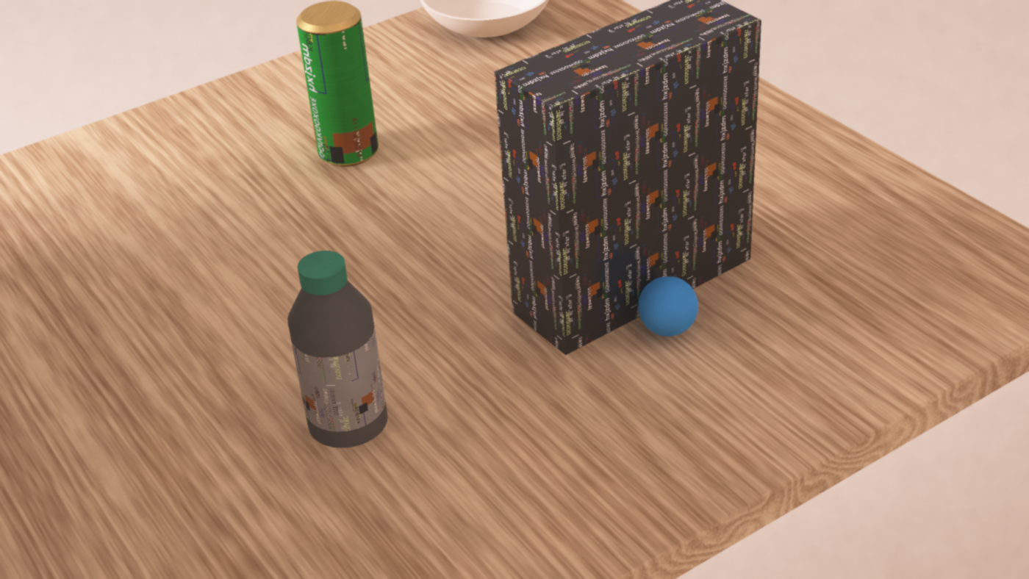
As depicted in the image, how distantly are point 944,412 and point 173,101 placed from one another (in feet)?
2.49

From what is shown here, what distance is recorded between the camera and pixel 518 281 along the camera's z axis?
1066 mm

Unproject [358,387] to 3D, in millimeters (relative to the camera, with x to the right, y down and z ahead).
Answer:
(-102, 64, 964)

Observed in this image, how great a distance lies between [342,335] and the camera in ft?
3.07

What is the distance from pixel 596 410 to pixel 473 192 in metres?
0.29

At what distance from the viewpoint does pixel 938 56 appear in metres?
2.84

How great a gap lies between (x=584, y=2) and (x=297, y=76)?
0.994 feet

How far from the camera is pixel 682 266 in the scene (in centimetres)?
108.4

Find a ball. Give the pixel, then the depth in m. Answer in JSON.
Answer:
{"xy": [668, 306], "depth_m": 1.035}

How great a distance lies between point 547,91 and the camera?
3.105 ft

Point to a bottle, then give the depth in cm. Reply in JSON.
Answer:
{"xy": [336, 354], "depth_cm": 94.2}

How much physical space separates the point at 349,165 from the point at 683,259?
0.34 metres

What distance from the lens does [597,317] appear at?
105.3 centimetres

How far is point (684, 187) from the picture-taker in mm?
1043

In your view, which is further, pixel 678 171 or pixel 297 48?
pixel 297 48

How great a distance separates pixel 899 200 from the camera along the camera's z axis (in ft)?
3.88

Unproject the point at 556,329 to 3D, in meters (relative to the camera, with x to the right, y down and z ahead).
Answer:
(0.030, 0.028, 1.047)

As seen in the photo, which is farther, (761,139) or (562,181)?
(761,139)

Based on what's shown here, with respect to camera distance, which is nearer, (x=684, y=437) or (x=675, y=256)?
(x=684, y=437)
